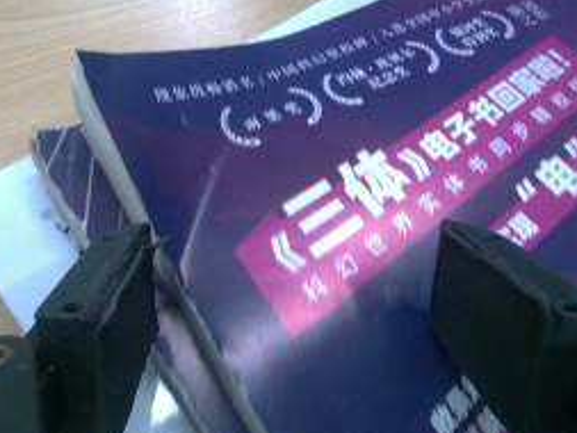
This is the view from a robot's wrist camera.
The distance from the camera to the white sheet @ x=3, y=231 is 12.0 centimeters.
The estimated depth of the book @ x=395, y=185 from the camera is 11.7 centimeters.
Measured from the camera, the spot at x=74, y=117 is 16.9 centimeters away.
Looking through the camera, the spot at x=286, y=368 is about 8.8 centimeters away.
